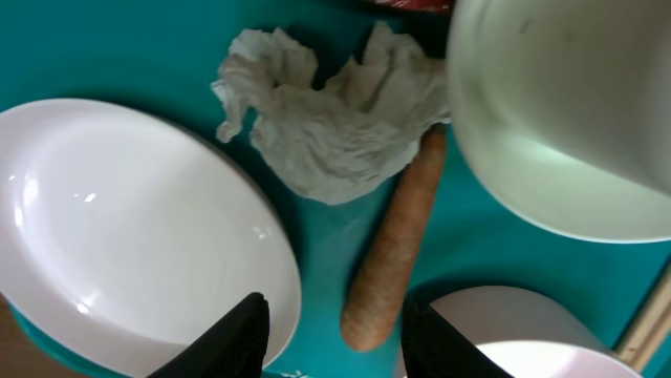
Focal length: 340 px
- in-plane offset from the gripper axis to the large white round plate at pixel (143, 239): left by 111 mm; down by 39 mm
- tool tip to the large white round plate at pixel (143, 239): 149 mm
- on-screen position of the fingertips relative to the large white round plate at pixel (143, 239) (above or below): below
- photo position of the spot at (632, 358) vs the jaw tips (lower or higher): lower
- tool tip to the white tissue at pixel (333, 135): 55 mm
